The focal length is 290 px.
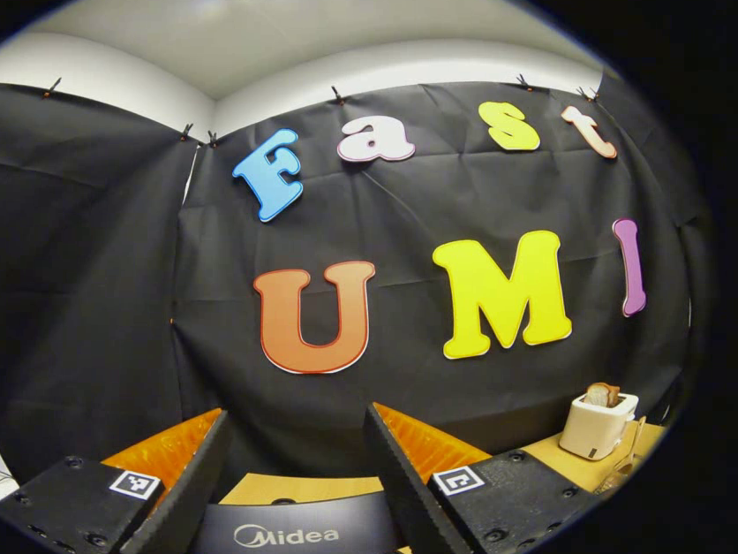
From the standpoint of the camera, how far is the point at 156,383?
1.769ft

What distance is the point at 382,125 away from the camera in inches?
28.94

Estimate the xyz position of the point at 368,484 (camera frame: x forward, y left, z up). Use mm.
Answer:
(508, -40, -563)

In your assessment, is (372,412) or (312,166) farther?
(312,166)

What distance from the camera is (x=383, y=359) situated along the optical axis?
0.597 meters

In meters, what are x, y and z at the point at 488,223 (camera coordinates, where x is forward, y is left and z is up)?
(0.621, -0.293, 0.145)

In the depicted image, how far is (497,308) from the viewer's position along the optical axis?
0.586m

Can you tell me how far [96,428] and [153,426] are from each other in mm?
172

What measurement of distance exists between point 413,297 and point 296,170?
529 mm

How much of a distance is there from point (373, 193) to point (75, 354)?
894 mm

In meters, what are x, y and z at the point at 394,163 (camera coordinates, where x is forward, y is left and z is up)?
(0.702, -0.083, 0.342)

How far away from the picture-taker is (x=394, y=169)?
698mm

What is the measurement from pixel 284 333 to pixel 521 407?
62.4cm

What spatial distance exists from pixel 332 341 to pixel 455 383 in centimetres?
30.5

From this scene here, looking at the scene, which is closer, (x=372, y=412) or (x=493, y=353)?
(x=372, y=412)

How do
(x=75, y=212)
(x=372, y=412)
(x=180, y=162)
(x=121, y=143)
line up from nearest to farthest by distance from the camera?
1. (x=372, y=412)
2. (x=75, y=212)
3. (x=121, y=143)
4. (x=180, y=162)

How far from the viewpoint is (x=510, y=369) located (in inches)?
22.01

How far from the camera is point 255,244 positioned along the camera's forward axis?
0.731 meters

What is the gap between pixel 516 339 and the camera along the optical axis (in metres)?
0.570

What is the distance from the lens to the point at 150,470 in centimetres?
5.1

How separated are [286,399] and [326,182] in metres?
0.652

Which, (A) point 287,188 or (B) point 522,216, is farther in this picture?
(A) point 287,188

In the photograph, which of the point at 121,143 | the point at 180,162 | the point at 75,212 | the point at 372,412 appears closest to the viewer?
the point at 372,412
